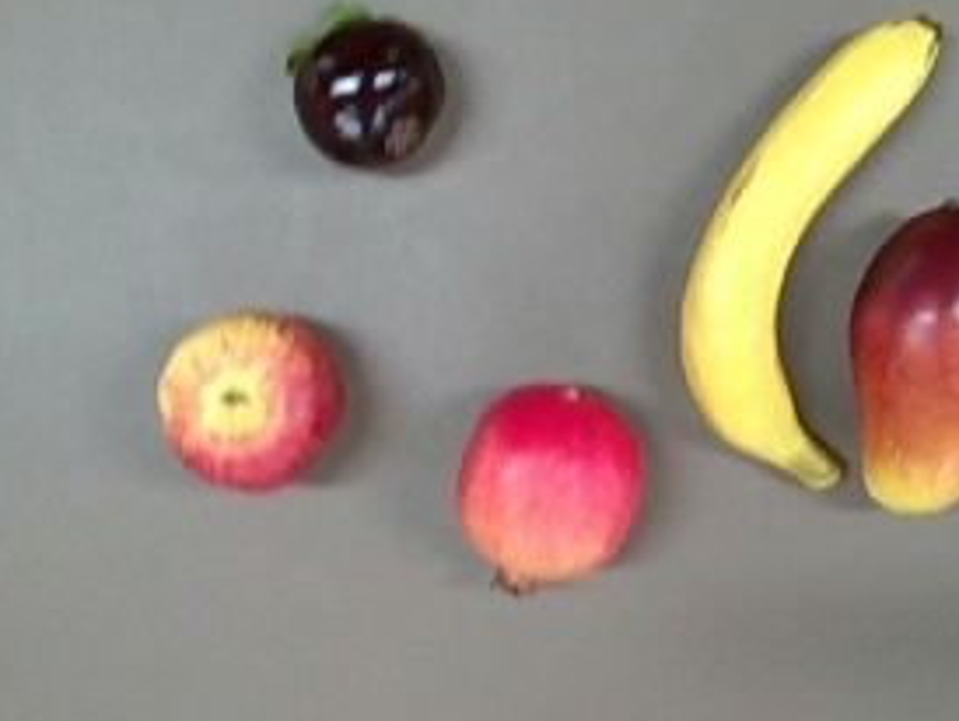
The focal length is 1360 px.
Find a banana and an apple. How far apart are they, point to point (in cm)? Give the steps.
Banana: pixel (862, 85), depth: about 52.4 cm
Apple: pixel (250, 383), depth: about 53.2 cm
Difference across the image: about 26.4 cm
Depth difference = 53.2 - 52.4 = 0.8 cm
Total distance = sqrt(difference across the image^2 + depth difference^2) = sqrt(26.4^2 + 0.8^2) = 26.4 cm
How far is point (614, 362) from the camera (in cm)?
58.5
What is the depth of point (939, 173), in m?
0.565
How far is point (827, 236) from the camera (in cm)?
57.2
